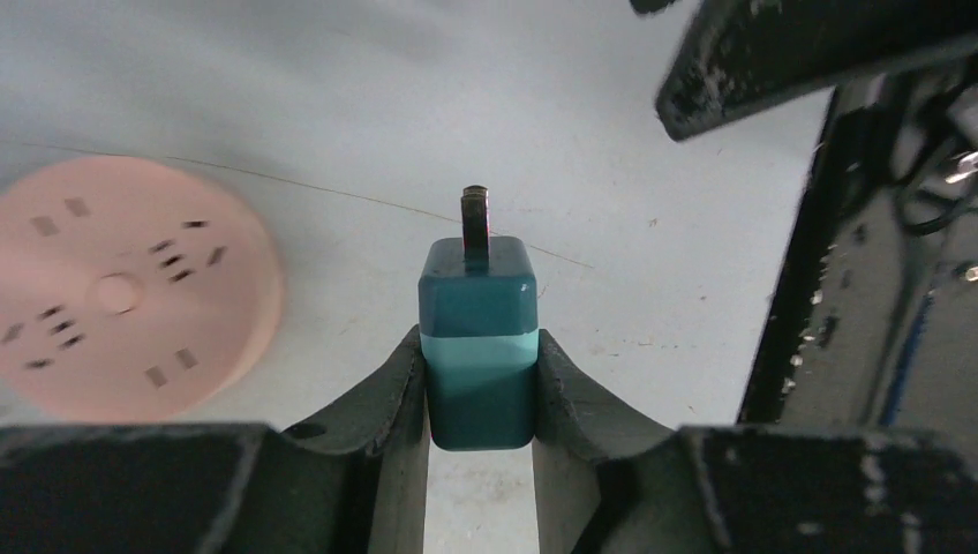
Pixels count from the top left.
Going straight from the teal plug @ (476,285) to the round pink socket @ (141,270) covers 5.6 in.
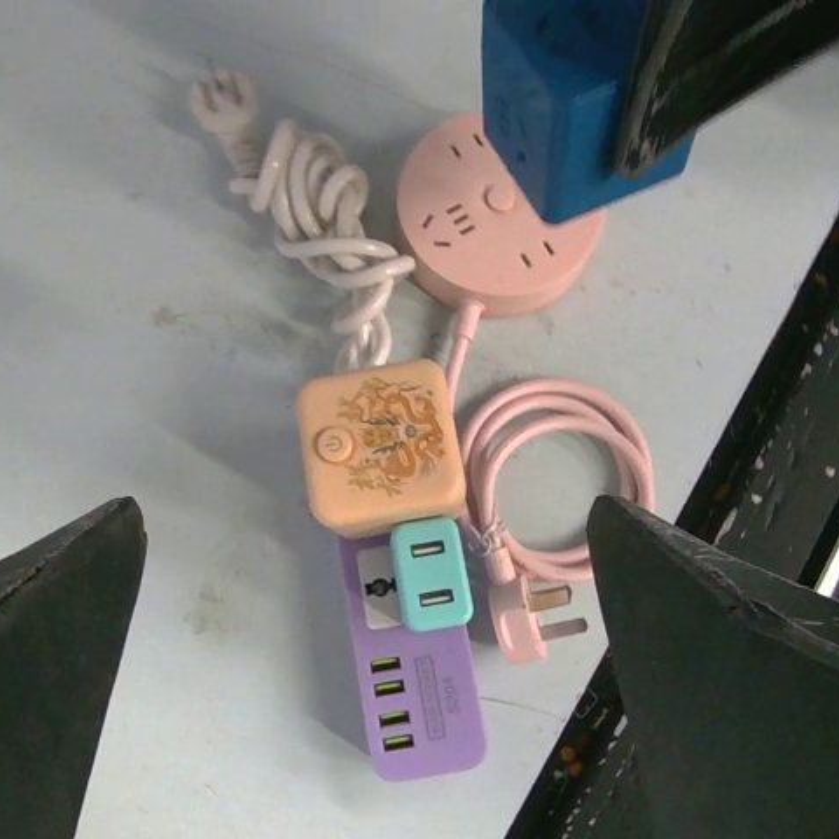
Going straight from the purple power strip @ (416,665) to the beige cube plug @ (380,444) covers 4.0 in.
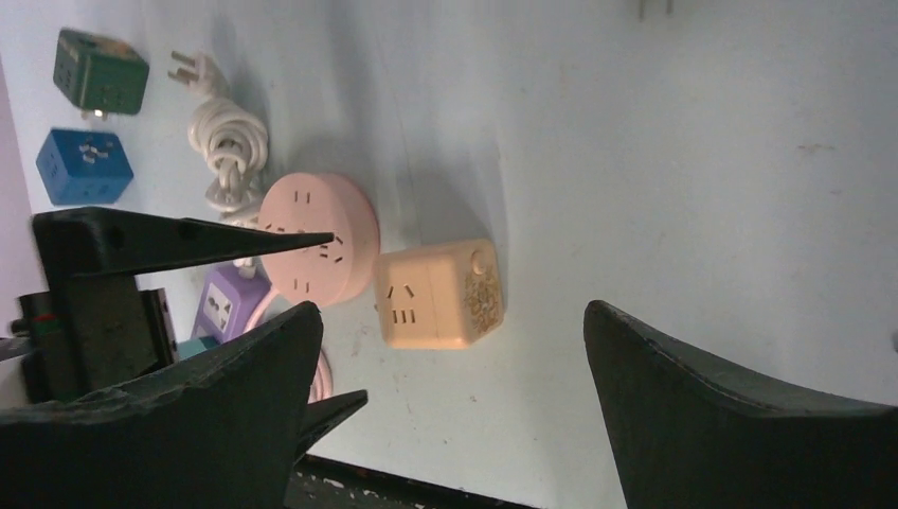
Going straight from the beige cube plug @ (437,288) to the pink socket @ (312,204) covers 5.2 in.
